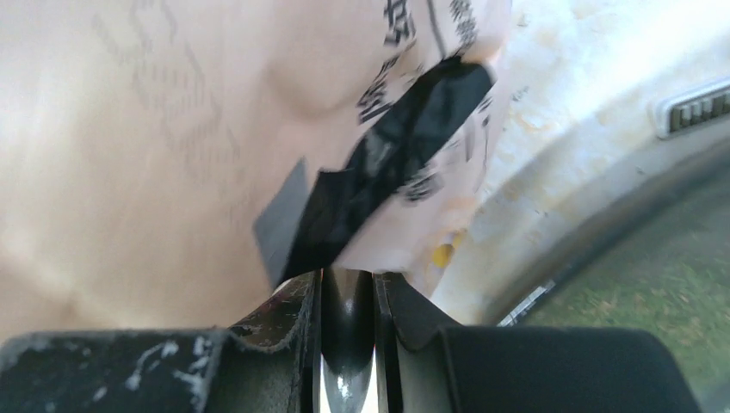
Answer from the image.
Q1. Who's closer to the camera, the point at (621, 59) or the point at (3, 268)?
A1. the point at (621, 59)

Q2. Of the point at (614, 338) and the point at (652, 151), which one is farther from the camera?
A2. the point at (652, 151)

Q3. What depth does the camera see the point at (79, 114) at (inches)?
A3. about 8.7 inches

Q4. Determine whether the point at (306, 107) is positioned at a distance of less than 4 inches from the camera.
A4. no

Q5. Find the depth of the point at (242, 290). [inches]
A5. about 9.1 inches

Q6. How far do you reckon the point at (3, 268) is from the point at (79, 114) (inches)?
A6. about 4.7 inches

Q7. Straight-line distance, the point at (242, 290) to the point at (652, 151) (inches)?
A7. about 9.8 inches

